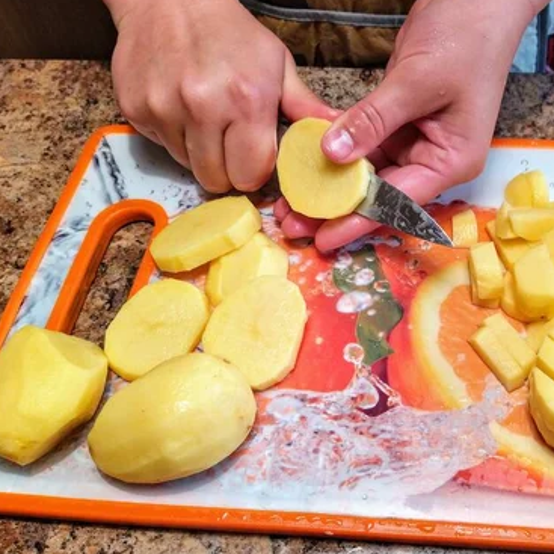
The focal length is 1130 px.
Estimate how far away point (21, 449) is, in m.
0.59
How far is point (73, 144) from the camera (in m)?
0.77
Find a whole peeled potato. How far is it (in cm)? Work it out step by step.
Position in the image: (174, 421)
Edges: (94, 458), (249, 385)
Size in pixels = √((249 − 94)² + (458 − 385)²) = 171 px
Physical size ≈ 8.9 cm
Distance from the camera = focal length × physical size / size in pixels = 1130 × 8.9 / 171 = 58.8 cm
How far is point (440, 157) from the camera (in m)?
0.68
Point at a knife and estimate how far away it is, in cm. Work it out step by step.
Position in the image: (400, 212)
Edges: (367, 192), (453, 245)
Size in pixels = √((453 − 367)² + (245 − 192)²) = 101 px
Physical size ≈ 5.9 cm
Distance from the camera = focal length × physical size / size in pixels = 1130 × 5.9 / 101 = 66.0 cm
